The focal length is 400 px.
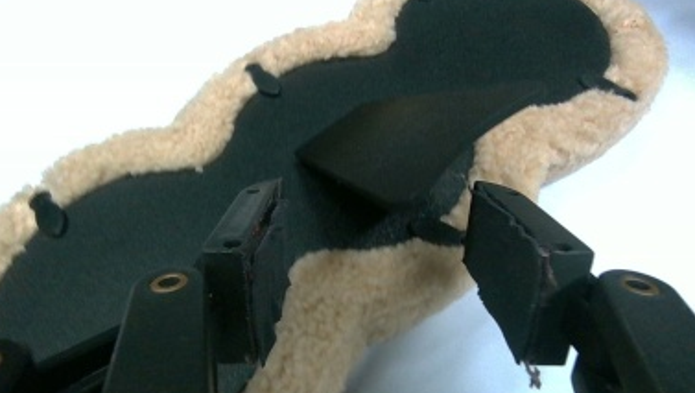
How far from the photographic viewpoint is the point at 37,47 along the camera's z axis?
227 mm

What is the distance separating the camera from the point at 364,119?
5.21 inches

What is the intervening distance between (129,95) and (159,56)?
0.098 ft

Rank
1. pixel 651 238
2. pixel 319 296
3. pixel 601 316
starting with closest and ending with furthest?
1. pixel 601 316
2. pixel 319 296
3. pixel 651 238

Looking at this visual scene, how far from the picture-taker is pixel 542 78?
0.157m

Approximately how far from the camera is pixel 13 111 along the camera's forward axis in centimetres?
20.0

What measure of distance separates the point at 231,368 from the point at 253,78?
11.2 centimetres

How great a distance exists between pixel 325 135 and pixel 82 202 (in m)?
0.088

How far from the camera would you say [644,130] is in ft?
0.570

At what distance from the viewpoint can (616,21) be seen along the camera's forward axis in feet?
0.550

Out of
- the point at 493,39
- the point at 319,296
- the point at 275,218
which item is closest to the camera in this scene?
the point at 275,218

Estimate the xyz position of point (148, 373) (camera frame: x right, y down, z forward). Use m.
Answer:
(-0.026, 0.023, 0.051)

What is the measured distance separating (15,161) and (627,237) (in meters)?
0.262

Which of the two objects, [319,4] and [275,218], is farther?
[319,4]

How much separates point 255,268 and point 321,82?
10.6 cm

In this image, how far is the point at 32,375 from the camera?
0.055 meters

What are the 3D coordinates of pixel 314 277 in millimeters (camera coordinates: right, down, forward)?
(-10, 23, 115)

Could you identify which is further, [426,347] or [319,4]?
[319,4]

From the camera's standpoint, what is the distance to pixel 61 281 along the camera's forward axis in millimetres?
123

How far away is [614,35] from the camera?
0.539 ft

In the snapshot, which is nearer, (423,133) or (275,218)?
(275,218)

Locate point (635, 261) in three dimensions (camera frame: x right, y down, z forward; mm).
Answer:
(102, 23, 143)

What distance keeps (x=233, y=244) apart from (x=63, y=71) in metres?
0.209
